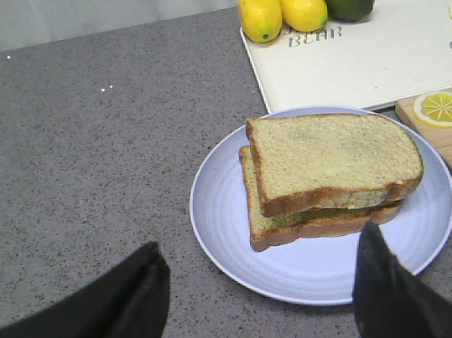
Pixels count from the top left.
Operator: distance camera the plate seen at column 306, row 271
A rough figure will do. Tell me briefly.
Robot: Depth: 33 centimeters.
Operator: The slice seen at column 317, row 161 less wide than 6 centimeters?
Robot: no
Operator: how far away is the slice seen at column 317, row 161 from the camera in this shot
A rough figure will do. Tell me briefly.
Robot: Roughly 34 centimeters from the viewpoint.
Operator: Distance, the slice seen at column 317, row 161 to the plate seen at column 306, row 271? A rough figure will do. Tell me briefly.
Robot: Roughly 9 centimeters in a straight line.
